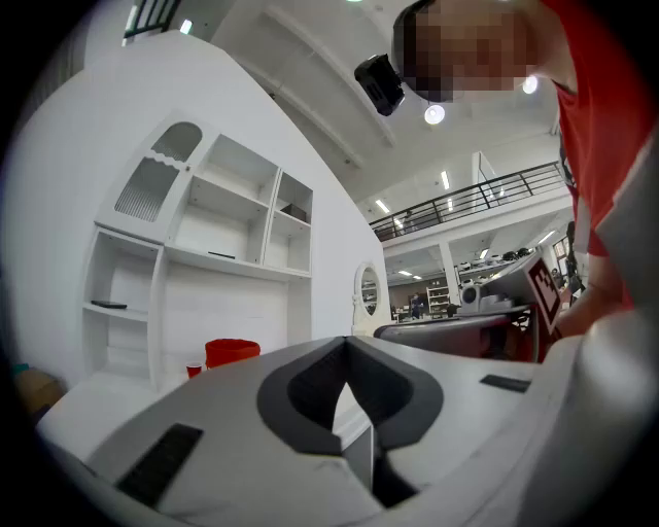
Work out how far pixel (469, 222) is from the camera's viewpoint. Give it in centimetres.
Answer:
263.8 centimetres.
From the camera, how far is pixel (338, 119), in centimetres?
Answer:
325.3 centimetres.
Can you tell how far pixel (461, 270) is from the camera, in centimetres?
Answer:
288.7 centimetres.
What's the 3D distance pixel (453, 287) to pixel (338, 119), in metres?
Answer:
5.000 metres.
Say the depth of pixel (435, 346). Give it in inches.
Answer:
3.3 inches.
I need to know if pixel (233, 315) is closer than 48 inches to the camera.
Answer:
Yes.
